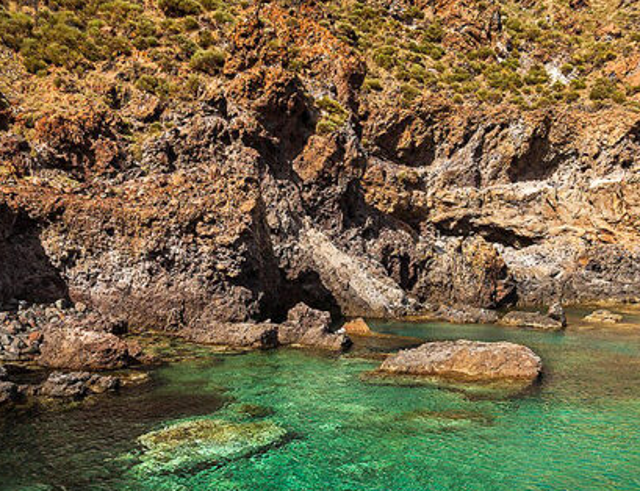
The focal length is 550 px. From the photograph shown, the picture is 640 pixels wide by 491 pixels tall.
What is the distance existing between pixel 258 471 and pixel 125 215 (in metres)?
16.7

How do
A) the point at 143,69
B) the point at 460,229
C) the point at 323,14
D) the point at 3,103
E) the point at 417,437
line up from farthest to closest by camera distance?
the point at 323,14, the point at 460,229, the point at 143,69, the point at 3,103, the point at 417,437

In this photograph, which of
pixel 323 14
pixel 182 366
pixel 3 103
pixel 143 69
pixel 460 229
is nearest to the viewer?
pixel 182 366

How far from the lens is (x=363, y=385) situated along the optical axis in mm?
15814

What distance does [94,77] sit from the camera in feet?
109

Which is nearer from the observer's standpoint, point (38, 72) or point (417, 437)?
point (417, 437)

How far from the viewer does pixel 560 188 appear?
157 ft

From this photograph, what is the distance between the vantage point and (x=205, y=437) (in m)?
11.6

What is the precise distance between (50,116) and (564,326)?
27.5m

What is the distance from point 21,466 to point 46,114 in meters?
21.9

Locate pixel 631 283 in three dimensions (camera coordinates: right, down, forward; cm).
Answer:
(2575, 317, 4331)

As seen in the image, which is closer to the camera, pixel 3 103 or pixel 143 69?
pixel 3 103

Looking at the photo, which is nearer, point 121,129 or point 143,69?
point 121,129

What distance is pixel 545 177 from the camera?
4891 cm

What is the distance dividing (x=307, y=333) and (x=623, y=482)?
1393cm

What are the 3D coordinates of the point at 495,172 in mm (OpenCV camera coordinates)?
(15653, -6462, 47916)

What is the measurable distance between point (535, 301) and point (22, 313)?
108ft

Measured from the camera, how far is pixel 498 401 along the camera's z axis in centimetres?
1418

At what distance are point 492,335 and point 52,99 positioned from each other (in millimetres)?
25456

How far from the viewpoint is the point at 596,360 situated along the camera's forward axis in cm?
1943

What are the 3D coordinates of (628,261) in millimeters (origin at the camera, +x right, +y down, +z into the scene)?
(26269, 1398, 44704)

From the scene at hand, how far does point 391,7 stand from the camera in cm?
6622

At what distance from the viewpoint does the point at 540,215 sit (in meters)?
46.9
